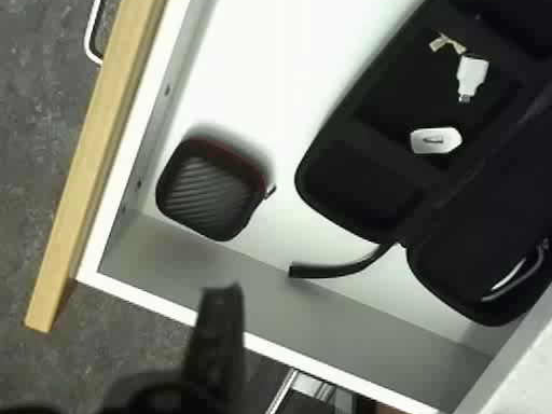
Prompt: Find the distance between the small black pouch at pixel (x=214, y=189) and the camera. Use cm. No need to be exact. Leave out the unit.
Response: 60

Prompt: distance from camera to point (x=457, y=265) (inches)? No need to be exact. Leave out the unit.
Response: 24

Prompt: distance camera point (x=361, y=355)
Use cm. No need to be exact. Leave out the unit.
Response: 61

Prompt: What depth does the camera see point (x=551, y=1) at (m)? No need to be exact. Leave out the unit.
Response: 0.50

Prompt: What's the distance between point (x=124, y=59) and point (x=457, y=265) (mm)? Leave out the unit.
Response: 295

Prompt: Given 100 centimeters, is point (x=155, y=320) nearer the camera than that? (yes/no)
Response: no

